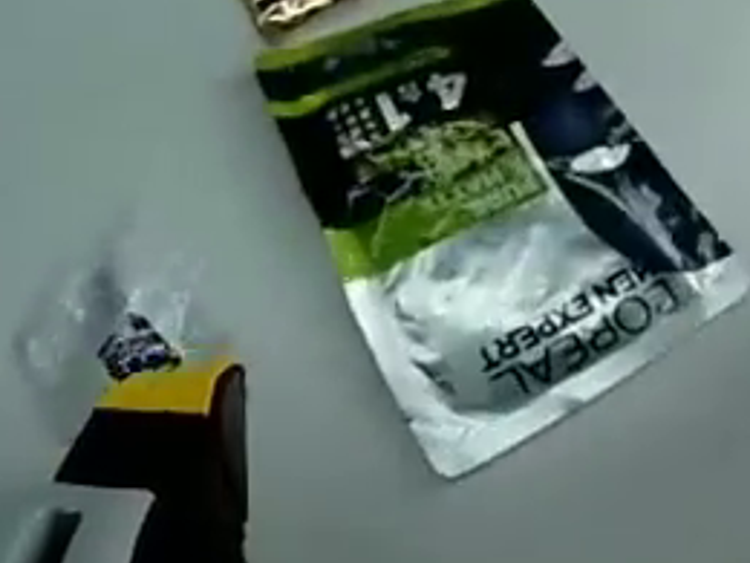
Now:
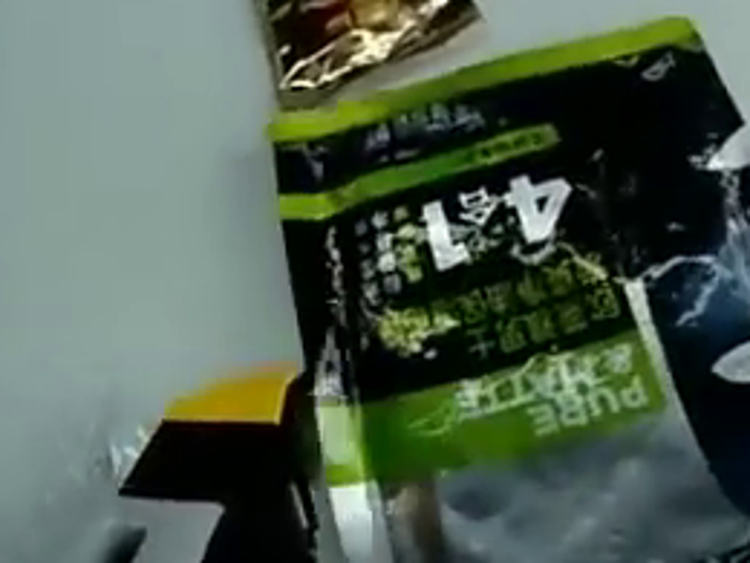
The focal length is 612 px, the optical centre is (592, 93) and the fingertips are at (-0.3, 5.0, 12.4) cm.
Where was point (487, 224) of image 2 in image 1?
[419, 101]
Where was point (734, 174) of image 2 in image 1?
[565, 67]
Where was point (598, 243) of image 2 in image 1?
[489, 105]
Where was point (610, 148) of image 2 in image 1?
[487, 57]
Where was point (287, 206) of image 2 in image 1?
[277, 109]
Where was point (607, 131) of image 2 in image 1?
[484, 48]
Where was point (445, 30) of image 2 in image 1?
out of view
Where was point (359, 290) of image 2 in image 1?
[340, 152]
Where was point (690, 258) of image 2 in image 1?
[547, 109]
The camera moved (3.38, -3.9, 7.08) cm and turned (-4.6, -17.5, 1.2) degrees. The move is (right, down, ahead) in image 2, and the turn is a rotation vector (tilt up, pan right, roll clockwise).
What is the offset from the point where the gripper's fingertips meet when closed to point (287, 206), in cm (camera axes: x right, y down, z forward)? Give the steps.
Match in image 1: (277, 109)
Lens distortion: large, but it mostly cancels out here
With the camera's turn undone = (277, 109) rotated by (4.6, 17.5, -1.2) degrees = (487, 64)
Shift in x = 487 - 287 = 200 px
Pixels from centre = 487 - 592 = -105 px
Depth = (focal length × move right - pixels from centre × move ahead) / shift = (612 × 3.38 - (-105) × 7.08) / 200 = (2068.56 - (-743.4)) / 200 = 2811.96 / 200 = 14.1 cm
Right of the camera ≈ -7.8 cm
Down from the camera ≈ 2.9 cm
From the fingertips = (right, down, depth) - fingertips = (-7.8, 2.9, 14.1) - (-0.3, 5.0, 12.4) = (-7.5, -2.1, 1.7) cm
Between the fingers? no
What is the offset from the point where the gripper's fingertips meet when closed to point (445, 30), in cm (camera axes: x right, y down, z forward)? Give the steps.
Match in image 1: out of view, so can't triangulate
Depth by eye ≈ 17.5 cm
Right of the camera = (x - centre x) × depth / focal length = (445 - 592) × 17.5 / 612 = -4.2 cm
Down from the camera = (y - centre y) × depth / focal length = (30 - 93) × 17.5 / 612 = -1.8 cm
From the fingertips = (right, down, depth) - fingertips = (-4.2, -1.8, 17.5) - (-0.3, 5.0, 12.4) = (-3.9, -6.8, 5.1) cm
Between the fingers? no
